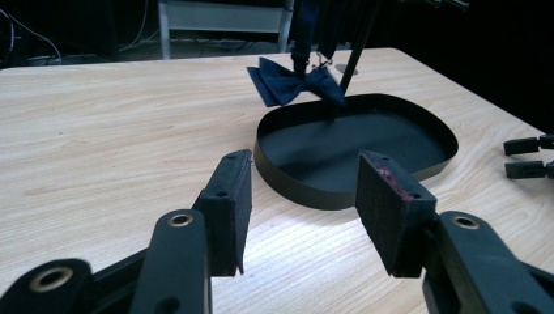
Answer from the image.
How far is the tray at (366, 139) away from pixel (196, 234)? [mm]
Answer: Approximately 369mm.
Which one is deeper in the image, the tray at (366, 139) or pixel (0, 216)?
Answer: The tray at (366, 139).
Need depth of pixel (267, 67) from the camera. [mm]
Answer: Approximately 302mm.
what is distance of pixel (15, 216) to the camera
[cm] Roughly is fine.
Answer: Approximately 23cm.
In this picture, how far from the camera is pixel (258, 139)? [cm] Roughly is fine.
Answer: Approximately 31cm.
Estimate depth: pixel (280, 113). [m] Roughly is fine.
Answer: Approximately 0.37m.
